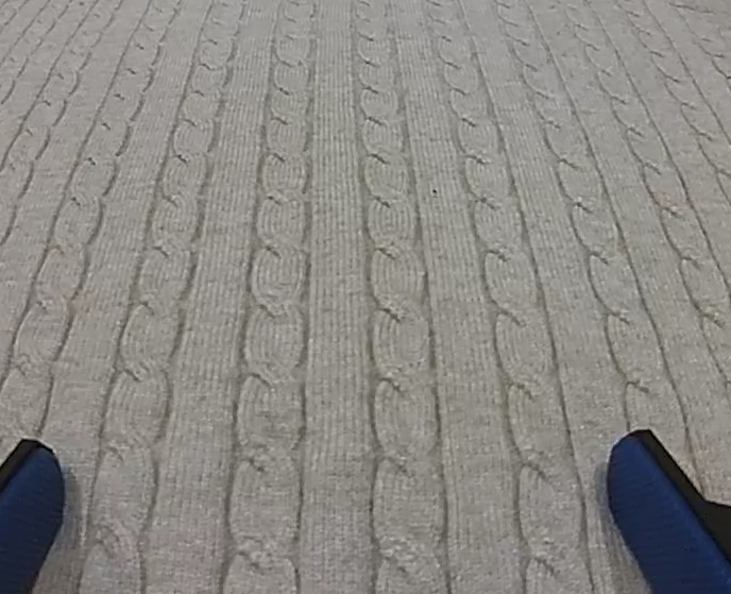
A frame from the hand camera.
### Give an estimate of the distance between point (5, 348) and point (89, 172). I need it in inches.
2.5 inches

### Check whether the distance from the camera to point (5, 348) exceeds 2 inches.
Yes

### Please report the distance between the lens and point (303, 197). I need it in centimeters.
17.9 centimeters

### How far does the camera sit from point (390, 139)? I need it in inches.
7.7 inches

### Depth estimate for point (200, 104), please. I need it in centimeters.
20.4 centimeters

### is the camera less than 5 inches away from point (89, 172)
No

